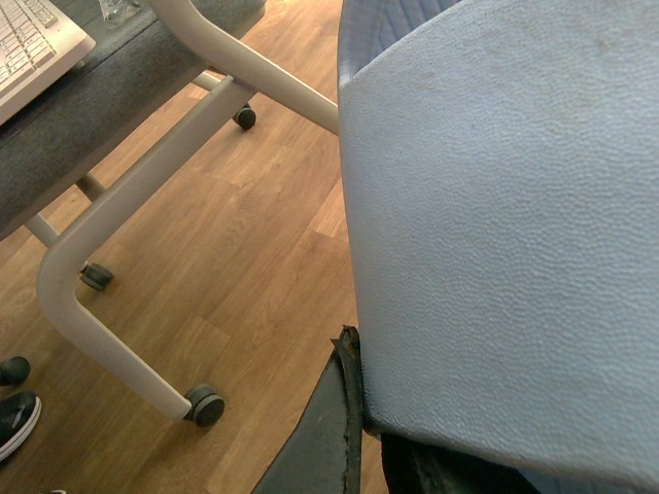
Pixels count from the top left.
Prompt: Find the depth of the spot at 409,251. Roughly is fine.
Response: 68mm

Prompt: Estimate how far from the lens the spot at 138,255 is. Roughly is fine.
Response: 940mm

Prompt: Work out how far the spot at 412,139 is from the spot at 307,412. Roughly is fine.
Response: 49mm

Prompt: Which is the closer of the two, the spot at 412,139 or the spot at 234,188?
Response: the spot at 412,139

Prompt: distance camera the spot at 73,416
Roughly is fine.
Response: 760mm

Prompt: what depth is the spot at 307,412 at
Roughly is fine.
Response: 69mm

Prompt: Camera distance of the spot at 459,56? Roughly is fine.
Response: 64mm

